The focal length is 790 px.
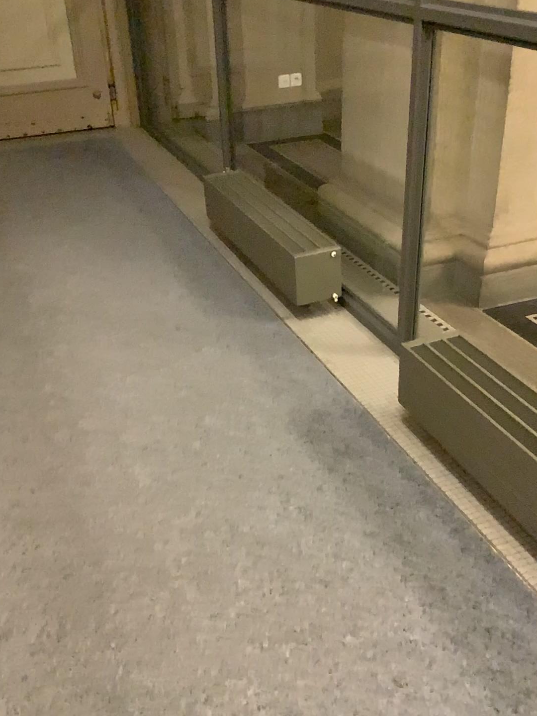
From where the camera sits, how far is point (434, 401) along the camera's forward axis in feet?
7.55

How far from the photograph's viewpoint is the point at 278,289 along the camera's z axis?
10.9ft

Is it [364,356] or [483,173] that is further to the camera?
[483,173]

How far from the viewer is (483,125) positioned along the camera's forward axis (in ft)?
10.3

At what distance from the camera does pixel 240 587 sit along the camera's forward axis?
6.26 ft

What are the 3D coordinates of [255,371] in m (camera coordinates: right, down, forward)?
(-0.04, 0.05, 2.83)

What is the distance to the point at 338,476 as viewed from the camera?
7.45 feet

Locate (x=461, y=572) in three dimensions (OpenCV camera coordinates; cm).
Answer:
(47, 52, 191)

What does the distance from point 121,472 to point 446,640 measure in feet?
3.49

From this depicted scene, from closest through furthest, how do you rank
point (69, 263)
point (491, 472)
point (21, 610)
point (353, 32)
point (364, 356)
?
point (21, 610)
point (491, 472)
point (364, 356)
point (353, 32)
point (69, 263)

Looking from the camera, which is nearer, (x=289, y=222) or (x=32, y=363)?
(x=32, y=363)

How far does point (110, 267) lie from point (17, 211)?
1089 millimetres

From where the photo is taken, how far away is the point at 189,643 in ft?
5.78

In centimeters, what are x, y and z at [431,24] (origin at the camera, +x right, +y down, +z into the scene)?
(46, -95, 225)

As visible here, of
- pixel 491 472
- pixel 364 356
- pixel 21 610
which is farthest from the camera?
pixel 364 356

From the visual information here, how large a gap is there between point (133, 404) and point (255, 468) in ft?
1.84

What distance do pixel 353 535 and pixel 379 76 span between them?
6.60 ft

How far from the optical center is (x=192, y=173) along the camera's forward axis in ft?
16.2

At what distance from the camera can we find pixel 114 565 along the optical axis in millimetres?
1991

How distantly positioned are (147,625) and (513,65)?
7.66 feet

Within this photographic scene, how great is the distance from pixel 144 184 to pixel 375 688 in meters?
3.75

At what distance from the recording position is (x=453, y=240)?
3.35m
